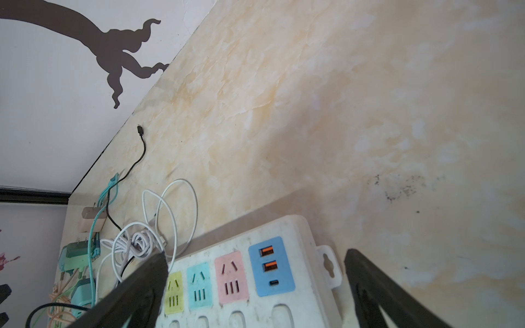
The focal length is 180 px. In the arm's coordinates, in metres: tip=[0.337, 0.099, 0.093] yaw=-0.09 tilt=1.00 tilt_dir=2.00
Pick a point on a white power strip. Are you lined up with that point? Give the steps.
White power strip: pixel (257, 280)
Where the gripper would land, going straight down: (294, 251)
Gap right in the image ≈ -0.033 m
Gap up in the image ≈ -0.021 m
Image right, in the arm's axes = (cos(yaw), sin(yaw)) = (cos(-0.09), sin(-0.09)) = (0.996, -0.090)
Image up, in the arm's axes = (-sin(yaw), cos(yaw)) = (0.090, 0.996)
Move = gap right · image right + gap up · image up = -0.033 · (0.996, -0.090) + (-0.021) · (0.090, 0.996) = (-0.035, -0.018) m
Target = tip + move = (0.337, 0.099) + (-0.035, -0.018) = (0.302, 0.081) m
Length of the move = √((-0.035)² + (-0.018)²) = 0.039 m
Lined up (within 0.02 m)? 0.039 ≥ 0.02, so no
